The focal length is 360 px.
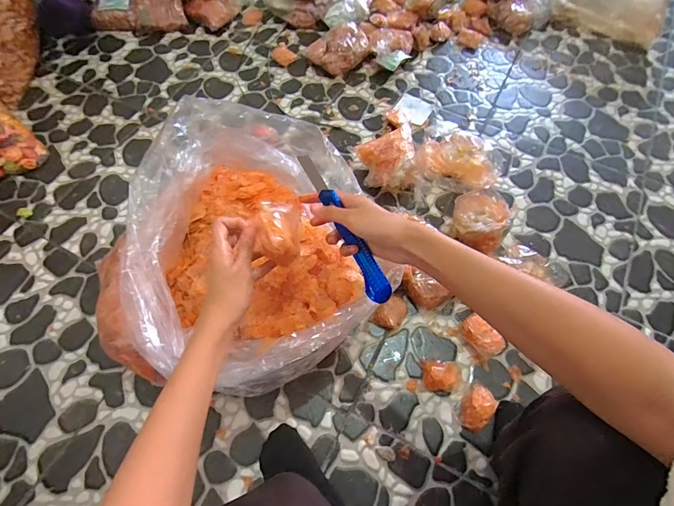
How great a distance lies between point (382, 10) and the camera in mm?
1019

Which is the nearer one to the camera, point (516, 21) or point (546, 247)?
point (546, 247)

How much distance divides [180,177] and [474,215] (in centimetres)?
52.4

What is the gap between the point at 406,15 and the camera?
3.228ft

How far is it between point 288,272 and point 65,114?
2.738 feet

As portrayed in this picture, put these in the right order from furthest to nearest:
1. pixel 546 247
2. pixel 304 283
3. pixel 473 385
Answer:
pixel 546 247 → pixel 473 385 → pixel 304 283

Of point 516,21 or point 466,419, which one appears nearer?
point 466,419

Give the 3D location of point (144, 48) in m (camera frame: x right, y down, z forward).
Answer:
(-0.535, -0.569, 0.990)

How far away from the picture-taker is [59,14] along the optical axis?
37.29 inches

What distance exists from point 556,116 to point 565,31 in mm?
323

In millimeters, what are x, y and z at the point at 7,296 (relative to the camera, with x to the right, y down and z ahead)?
(-652, 86, 703)

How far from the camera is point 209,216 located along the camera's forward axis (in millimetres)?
565

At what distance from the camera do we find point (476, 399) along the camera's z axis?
618 millimetres

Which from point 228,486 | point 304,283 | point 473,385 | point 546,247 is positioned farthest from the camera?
point 546,247

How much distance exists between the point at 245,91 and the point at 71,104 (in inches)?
17.30

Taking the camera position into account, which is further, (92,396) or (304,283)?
(92,396)

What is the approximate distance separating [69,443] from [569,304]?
2.483ft

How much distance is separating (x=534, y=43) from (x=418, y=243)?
1.032m

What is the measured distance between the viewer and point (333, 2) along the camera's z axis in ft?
3.322

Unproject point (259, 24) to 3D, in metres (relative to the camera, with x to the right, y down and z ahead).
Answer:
(-0.227, -0.668, 1.041)

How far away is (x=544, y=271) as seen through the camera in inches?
27.87

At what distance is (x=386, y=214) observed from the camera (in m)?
0.348

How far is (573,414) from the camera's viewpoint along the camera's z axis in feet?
0.939
